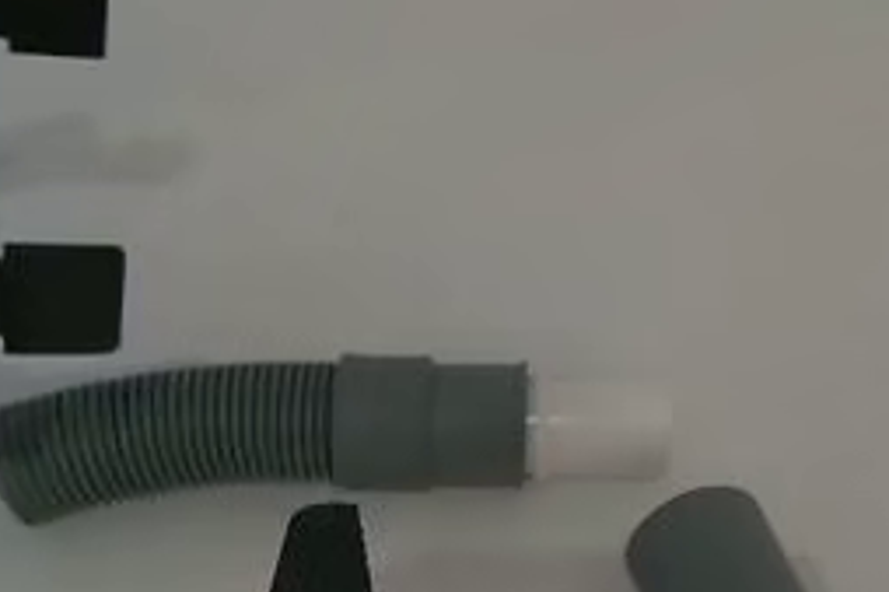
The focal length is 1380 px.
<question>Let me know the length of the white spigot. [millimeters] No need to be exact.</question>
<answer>28 millimeters.</answer>
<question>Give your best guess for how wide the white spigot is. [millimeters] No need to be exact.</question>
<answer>20 millimeters.</answer>
